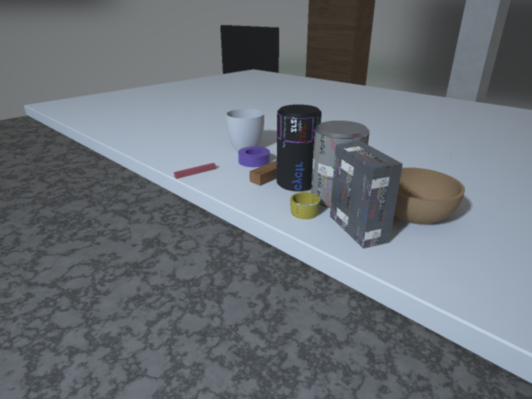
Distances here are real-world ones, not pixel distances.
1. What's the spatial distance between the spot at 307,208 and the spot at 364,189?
around 9.8 cm
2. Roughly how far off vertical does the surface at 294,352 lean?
around 90 deg
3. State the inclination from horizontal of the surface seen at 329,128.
around 1 deg
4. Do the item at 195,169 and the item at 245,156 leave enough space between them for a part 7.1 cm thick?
no
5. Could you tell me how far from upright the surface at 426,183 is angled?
around 17 deg
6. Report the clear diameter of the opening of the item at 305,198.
around 3.5 cm
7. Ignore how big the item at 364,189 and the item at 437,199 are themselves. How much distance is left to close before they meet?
around 2.5 cm
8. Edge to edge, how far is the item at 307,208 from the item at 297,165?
around 4.3 cm
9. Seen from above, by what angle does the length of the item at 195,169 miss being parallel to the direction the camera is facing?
around 56 deg
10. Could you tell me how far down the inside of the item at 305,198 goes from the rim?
around 1.7 cm
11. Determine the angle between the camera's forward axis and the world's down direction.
around 63 deg
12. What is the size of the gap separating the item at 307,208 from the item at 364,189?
around 1.5 cm
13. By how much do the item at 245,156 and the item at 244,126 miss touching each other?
around 1.3 cm
